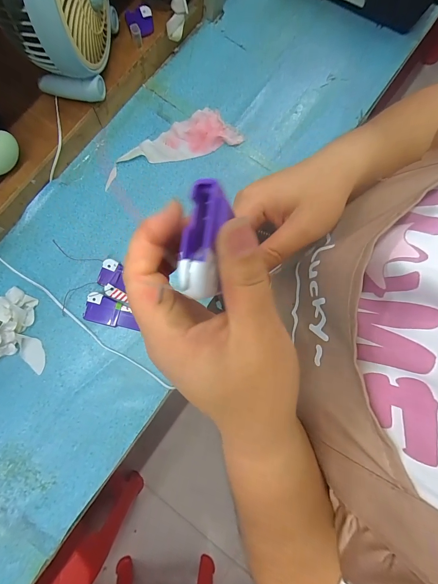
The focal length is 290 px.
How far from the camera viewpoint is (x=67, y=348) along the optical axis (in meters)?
0.511

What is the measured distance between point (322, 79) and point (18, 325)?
0.797 metres

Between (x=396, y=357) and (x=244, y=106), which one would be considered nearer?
(x=396, y=357)

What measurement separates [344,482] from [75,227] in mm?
539

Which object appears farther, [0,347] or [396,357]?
[0,347]

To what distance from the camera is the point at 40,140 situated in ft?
1.514

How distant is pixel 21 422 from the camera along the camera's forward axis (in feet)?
1.607

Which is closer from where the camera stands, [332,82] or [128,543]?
[332,82]

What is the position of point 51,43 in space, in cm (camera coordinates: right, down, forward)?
(-23.9, -35.5, 34.7)

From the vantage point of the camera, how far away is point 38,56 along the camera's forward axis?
1.211 ft

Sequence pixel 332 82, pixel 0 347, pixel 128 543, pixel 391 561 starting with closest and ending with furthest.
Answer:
pixel 391 561 < pixel 0 347 < pixel 332 82 < pixel 128 543

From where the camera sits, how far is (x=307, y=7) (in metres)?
0.637

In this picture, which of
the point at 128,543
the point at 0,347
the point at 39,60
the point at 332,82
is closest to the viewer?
the point at 39,60

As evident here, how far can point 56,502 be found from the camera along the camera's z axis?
49.6 centimetres

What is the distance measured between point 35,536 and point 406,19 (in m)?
1.227

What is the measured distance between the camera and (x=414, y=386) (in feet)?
0.529

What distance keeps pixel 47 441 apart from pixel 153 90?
2.339ft

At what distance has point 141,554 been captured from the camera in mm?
1217

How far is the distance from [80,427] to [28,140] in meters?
0.518

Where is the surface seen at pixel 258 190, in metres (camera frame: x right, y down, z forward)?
(0.026, -0.075, 0.203)

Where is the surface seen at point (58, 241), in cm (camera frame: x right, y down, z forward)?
(-31.6, -10.2, 51.7)

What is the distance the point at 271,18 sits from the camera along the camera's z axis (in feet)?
2.000

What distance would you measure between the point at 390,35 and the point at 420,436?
34.00 inches
